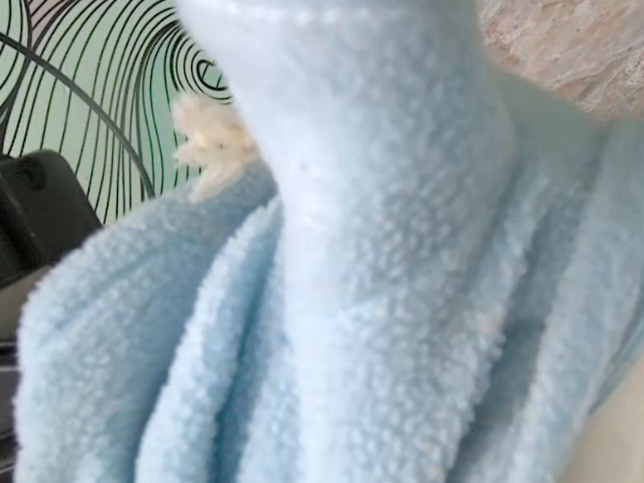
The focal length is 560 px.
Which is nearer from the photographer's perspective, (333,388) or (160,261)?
(333,388)

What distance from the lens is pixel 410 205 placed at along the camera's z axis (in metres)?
0.063

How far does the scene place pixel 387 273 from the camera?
66 mm

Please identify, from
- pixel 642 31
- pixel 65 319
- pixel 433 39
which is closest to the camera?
pixel 433 39

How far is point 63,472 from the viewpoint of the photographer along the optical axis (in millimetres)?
87

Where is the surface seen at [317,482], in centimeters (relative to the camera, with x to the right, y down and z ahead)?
(0.0, 3.0, 7.2)

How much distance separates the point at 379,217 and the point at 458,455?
0.032 metres

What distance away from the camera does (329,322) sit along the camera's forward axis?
6.9cm

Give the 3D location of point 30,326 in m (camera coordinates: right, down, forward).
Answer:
(-0.041, 0.012, 0.089)

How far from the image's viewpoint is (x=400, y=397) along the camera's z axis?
0.067 meters

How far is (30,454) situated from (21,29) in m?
0.612

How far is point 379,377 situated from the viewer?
6.7cm

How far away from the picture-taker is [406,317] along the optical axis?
67mm

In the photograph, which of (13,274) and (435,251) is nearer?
(435,251)

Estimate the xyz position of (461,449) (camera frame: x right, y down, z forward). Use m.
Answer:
(0.019, 0.026, 0.070)

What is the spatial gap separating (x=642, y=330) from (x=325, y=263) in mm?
43

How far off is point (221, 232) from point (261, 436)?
31 mm

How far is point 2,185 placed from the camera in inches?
6.14

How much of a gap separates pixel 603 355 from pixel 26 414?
8.1cm

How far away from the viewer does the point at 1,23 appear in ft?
1.987

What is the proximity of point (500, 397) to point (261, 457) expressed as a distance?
0.113 ft

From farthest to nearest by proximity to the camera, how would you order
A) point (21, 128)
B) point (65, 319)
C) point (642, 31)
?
point (21, 128) > point (642, 31) > point (65, 319)

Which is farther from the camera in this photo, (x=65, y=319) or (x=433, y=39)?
(x=65, y=319)
